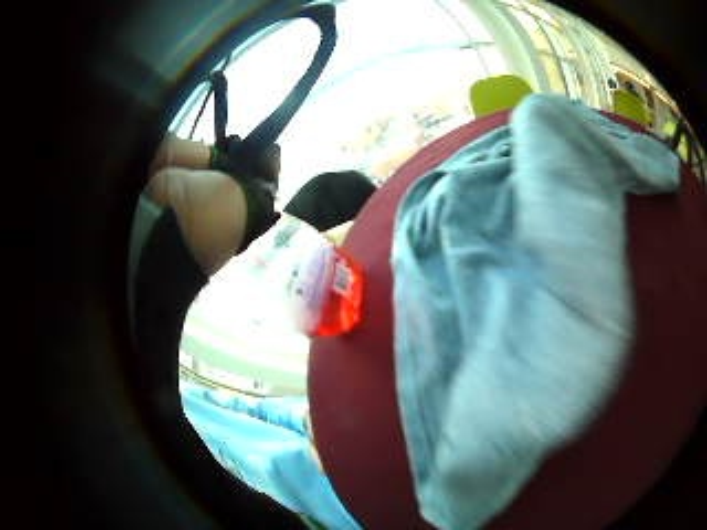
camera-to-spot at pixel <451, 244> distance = 12.7 cm.
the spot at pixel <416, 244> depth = 15.8 cm.
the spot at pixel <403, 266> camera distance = 14.5 cm.
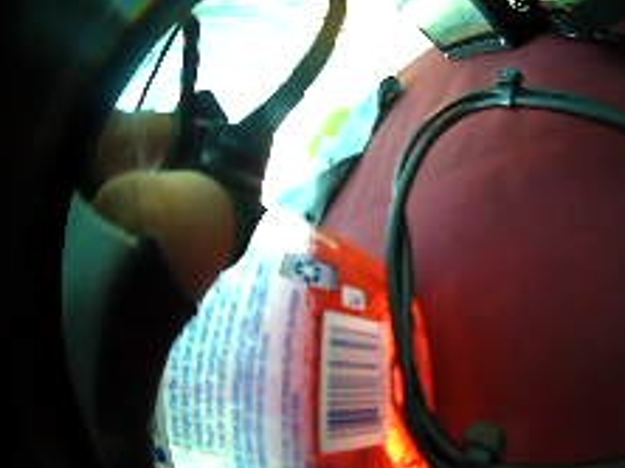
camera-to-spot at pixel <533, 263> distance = 4.8 cm.
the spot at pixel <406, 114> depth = 21.5 cm.
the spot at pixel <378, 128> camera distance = 27.8 cm.
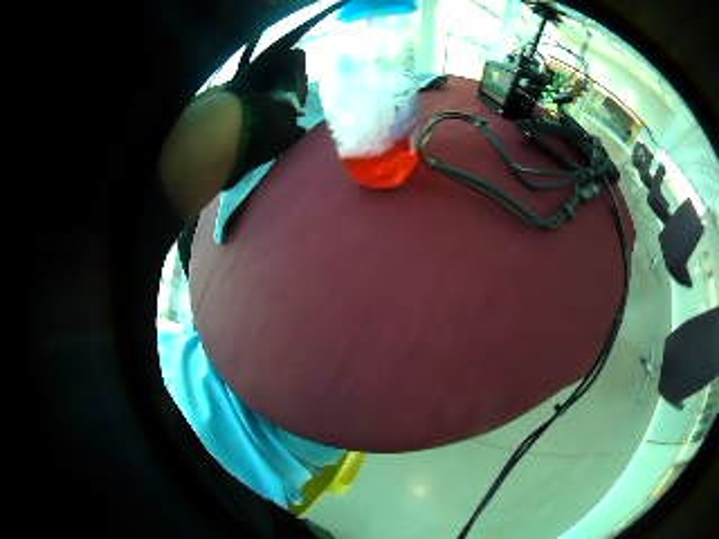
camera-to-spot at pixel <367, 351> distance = 10.8 cm.
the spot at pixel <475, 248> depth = 13.1 cm.
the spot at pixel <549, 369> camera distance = 10.0 cm.
